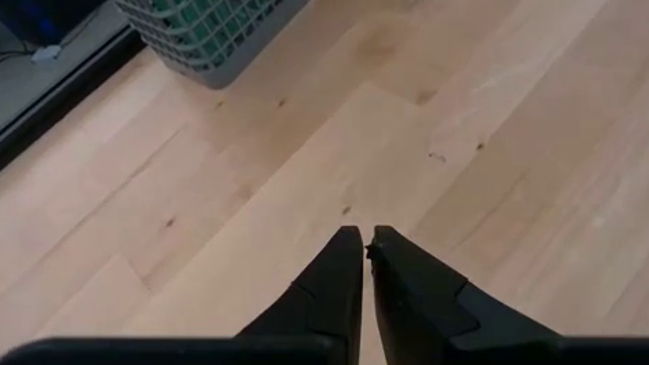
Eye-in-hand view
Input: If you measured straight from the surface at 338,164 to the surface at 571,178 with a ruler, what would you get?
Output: 5.1 inches
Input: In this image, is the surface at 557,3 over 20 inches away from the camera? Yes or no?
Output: no
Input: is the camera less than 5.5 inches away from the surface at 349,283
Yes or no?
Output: yes
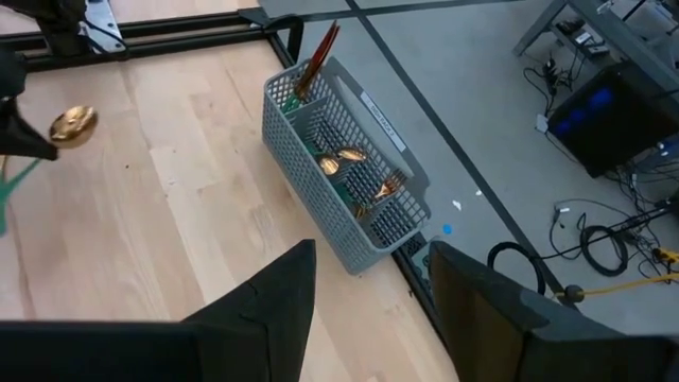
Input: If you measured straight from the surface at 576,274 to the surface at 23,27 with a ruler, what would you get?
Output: 86.9 inches
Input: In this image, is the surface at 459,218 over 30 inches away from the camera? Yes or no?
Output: yes
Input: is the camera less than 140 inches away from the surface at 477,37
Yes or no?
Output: yes
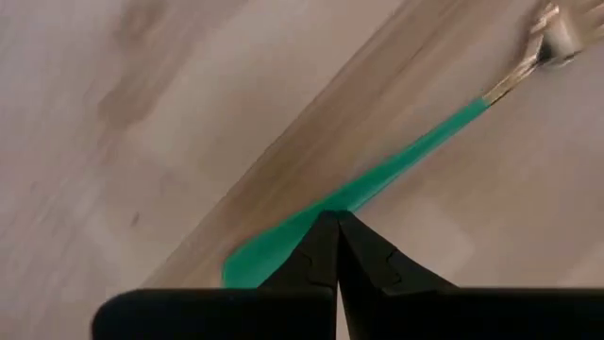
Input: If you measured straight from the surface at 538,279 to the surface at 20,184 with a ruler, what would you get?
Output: 8.5 inches
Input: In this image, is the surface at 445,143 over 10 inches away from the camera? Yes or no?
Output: no
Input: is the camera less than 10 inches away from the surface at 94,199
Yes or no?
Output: yes
